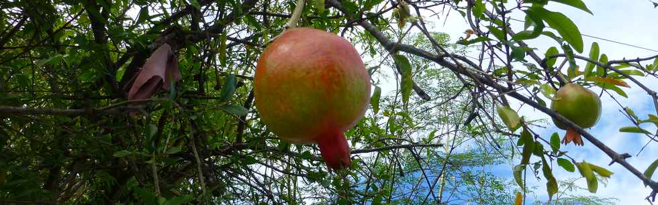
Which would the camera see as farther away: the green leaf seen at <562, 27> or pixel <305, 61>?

The green leaf seen at <562, 27>.

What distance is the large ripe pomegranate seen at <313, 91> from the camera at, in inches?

About 15.1 in.

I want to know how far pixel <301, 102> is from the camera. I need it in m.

About 0.387 m.

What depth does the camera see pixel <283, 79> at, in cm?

About 39.2 cm.

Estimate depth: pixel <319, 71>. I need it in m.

About 0.389 m.

